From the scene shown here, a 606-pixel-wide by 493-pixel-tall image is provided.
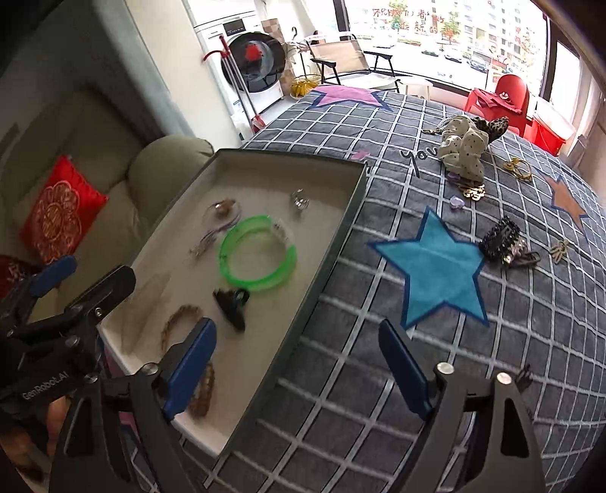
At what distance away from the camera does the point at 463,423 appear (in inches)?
4.45

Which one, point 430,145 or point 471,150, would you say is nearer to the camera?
point 471,150

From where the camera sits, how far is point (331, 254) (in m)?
0.188

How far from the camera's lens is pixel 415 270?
18.9cm

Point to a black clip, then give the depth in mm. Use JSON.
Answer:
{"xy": [231, 303], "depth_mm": 183}

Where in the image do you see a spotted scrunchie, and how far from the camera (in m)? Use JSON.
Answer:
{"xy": [464, 150], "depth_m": 0.205}

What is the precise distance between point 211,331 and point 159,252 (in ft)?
0.667

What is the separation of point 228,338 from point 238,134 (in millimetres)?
1281

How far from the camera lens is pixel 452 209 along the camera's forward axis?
0.212m

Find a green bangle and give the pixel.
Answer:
[258, 252]

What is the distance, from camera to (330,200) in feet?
0.799

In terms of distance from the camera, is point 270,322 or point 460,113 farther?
point 460,113

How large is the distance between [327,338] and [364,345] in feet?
0.100

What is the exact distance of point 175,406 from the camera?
60mm

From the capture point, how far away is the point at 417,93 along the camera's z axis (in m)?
1.244

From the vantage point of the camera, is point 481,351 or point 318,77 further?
point 318,77

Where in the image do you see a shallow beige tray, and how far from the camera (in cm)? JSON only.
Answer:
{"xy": [349, 211], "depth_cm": 20.5}

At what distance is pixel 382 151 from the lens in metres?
0.278

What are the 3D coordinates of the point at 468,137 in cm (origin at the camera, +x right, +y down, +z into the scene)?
(20.7, -14.7, 19.4)

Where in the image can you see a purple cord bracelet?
[222,218]

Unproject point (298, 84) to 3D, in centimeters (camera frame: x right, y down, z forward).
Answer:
(1.4, -150.5, 160.0)

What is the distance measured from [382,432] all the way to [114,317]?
0.974 feet
